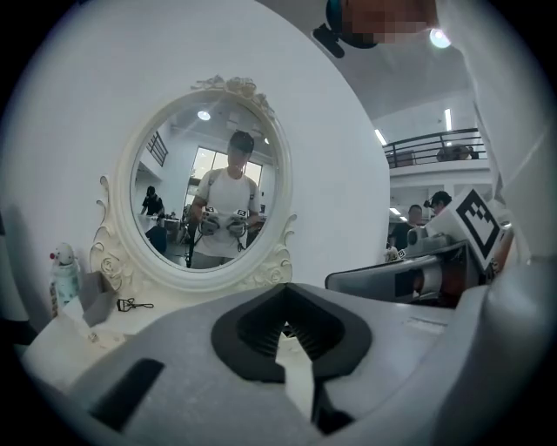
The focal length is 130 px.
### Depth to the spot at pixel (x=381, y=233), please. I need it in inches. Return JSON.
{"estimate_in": 46.4}

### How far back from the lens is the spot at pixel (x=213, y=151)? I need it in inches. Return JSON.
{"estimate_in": 14.5}

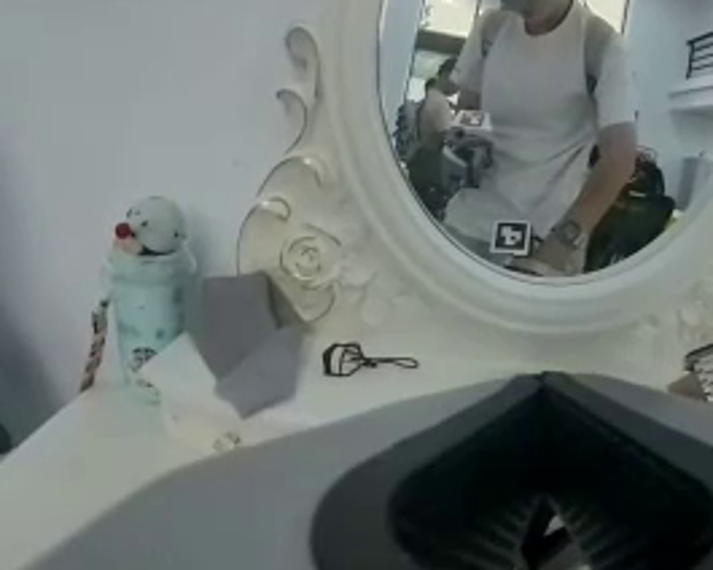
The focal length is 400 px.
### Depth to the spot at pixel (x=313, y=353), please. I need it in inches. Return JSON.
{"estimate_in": 17.8}

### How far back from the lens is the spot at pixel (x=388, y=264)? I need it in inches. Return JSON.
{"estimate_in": 17.4}

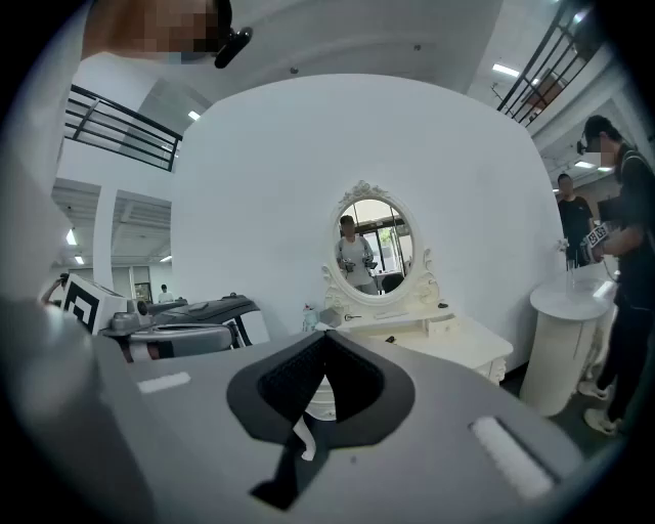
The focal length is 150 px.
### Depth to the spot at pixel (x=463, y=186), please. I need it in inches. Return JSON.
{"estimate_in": 28.3}

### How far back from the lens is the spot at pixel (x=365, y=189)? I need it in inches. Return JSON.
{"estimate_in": 33.2}

